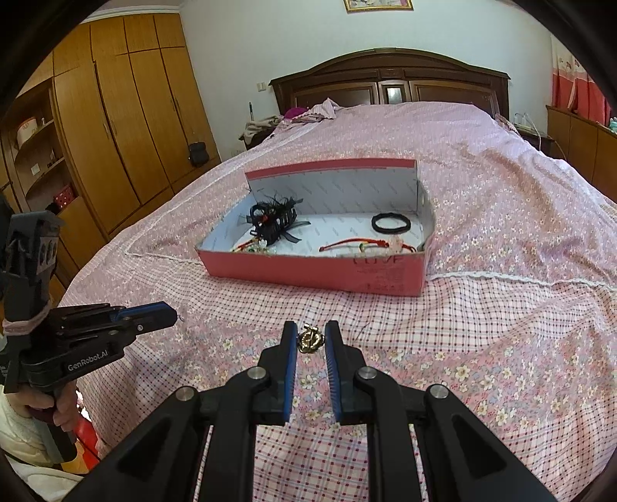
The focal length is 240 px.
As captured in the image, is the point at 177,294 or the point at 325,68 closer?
the point at 177,294

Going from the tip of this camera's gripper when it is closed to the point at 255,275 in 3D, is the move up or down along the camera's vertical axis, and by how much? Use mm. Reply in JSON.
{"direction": "up", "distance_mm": 28}

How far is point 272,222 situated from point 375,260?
17.1 centimetres

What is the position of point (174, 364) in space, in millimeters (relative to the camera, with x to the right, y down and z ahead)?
(-138, 98, 201)

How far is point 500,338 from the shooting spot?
0.145m

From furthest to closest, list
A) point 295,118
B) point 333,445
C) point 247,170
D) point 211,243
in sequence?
point 295,118
point 247,170
point 211,243
point 333,445

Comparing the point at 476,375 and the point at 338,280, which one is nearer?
the point at 476,375

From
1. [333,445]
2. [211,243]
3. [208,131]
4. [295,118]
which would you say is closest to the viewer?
[333,445]

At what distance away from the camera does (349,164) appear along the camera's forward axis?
30.1 cm

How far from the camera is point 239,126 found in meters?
2.034

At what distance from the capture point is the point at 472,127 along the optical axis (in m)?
0.791

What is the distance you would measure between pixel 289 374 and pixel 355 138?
0.908 m

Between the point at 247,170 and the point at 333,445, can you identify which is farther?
the point at 247,170

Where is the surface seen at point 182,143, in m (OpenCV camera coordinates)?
(-1.218, -1.201, 1.810)

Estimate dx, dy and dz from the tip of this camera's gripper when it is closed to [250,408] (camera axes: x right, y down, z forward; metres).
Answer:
(-0.019, 0.007, -0.067)

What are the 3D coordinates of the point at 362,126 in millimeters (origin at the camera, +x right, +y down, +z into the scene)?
(268, -706, 1015)

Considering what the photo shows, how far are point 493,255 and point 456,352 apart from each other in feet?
0.429

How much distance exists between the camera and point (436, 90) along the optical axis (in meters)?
1.208

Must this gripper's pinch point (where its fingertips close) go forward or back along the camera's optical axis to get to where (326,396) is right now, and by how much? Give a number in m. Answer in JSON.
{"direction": "forward", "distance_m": 0.027}

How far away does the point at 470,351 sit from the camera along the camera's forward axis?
149 millimetres

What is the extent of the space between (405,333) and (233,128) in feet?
8.411

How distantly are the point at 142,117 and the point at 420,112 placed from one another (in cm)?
212.7

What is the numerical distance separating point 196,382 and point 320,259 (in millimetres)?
163

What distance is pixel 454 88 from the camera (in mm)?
1139

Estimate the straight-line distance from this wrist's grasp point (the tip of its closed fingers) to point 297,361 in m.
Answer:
0.070

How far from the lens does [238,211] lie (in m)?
0.360

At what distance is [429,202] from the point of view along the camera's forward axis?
9.20 inches
